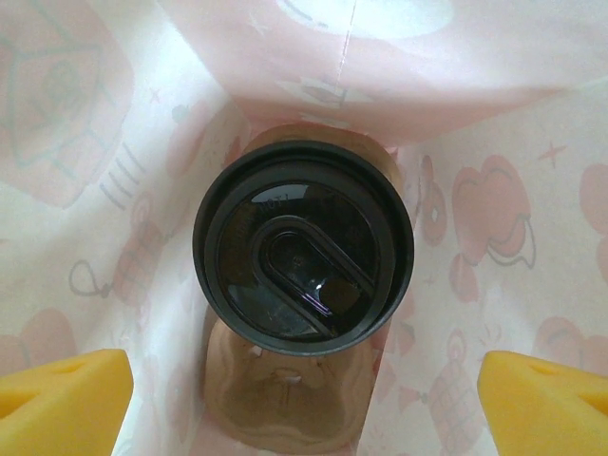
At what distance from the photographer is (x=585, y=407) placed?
63mm

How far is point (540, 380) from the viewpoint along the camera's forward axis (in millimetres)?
73

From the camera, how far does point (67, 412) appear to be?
2.76 inches

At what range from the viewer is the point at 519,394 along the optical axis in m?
0.078

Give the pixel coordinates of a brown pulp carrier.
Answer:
(285, 408)

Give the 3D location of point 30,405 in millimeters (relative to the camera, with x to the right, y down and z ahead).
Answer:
(-46, 30, 64)

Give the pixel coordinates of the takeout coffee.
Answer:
(304,247)

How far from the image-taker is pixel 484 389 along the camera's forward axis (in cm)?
9.3

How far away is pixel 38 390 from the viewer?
0.069 meters

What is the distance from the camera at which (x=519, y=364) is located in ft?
0.263

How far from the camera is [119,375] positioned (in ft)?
0.291
